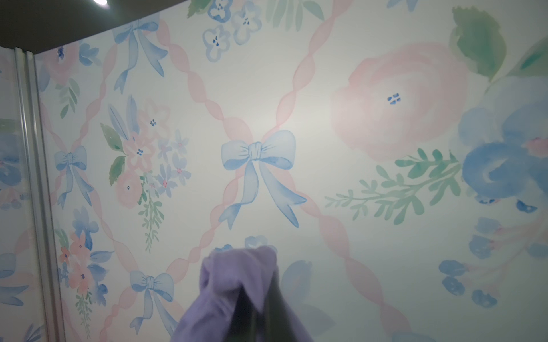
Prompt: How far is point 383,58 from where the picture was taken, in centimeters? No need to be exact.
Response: I'd estimate 26 cm.

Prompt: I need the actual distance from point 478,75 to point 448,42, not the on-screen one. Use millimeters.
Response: Somewhere around 50 mm.

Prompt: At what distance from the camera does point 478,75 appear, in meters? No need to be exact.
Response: Somewhere near 0.22 m.

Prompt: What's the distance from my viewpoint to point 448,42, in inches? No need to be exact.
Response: I'd estimate 9 in.

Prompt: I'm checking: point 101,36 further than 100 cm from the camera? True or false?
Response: false

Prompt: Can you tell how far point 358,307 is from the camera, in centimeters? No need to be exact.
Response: I'd estimate 29 cm.

